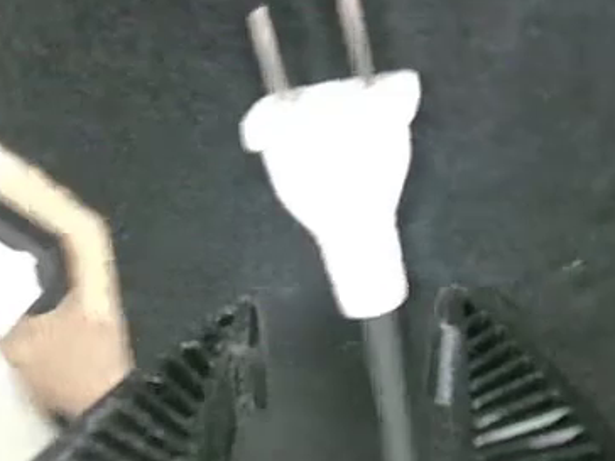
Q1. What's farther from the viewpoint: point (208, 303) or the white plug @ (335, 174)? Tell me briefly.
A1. The more distant is point (208, 303).

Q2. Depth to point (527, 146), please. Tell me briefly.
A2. 11.7 centimeters or so.

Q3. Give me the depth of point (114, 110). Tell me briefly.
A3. Approximately 12.8 centimeters.

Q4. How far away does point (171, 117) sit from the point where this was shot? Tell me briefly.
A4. 12.6 centimeters or so.

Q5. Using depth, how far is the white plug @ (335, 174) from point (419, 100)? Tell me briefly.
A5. 1.7 centimeters

